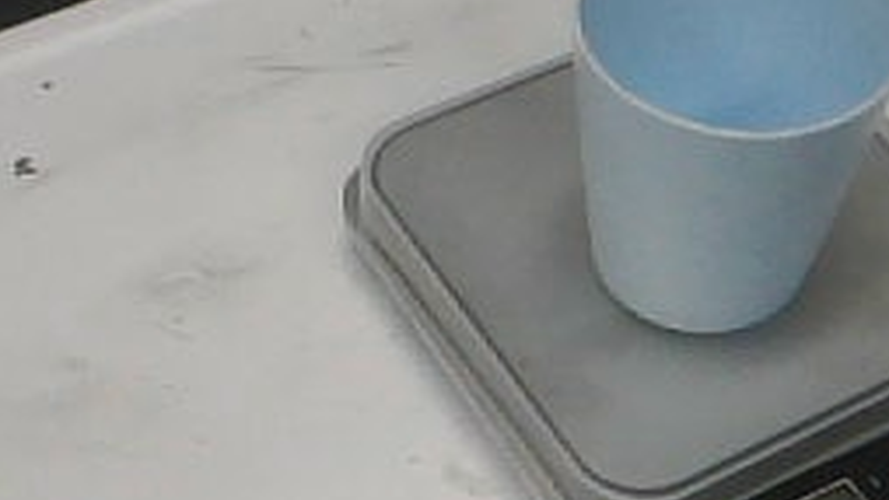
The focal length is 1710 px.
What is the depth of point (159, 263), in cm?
49.8
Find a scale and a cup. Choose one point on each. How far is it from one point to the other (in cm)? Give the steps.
Scale: pixel (813, 498), depth: about 42.9 cm
Cup: pixel (743, 36), depth: about 42.0 cm
Offset in the image plane: about 11.5 cm
Depth offset = 42.9 - 42.0 = 0.9 cm
Total distance = sqrt(offset in the image plane^2 + depth offset^2) = sqrt(11.5^2 + 0.9^2) = 11.5 cm
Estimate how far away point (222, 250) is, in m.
0.50
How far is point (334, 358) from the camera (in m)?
0.48
